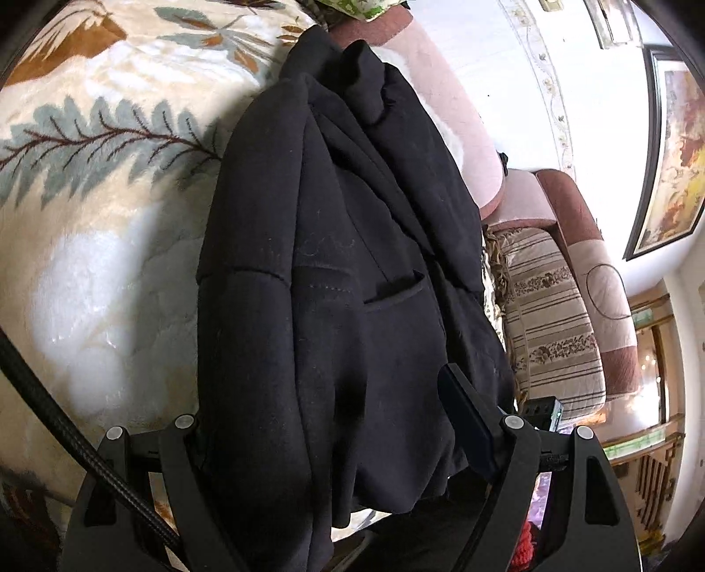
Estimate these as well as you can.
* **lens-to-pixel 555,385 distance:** 611 millimeters.
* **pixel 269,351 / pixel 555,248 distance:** 1086 millimeters.
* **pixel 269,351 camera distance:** 72 millimeters.
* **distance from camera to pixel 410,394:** 156 millimeters.
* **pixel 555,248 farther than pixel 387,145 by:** 590 millimeters.
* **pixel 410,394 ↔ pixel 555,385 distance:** 768 millimeters.
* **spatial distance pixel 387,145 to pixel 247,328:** 201 millimeters.
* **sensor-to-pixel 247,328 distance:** 71 millimeters.
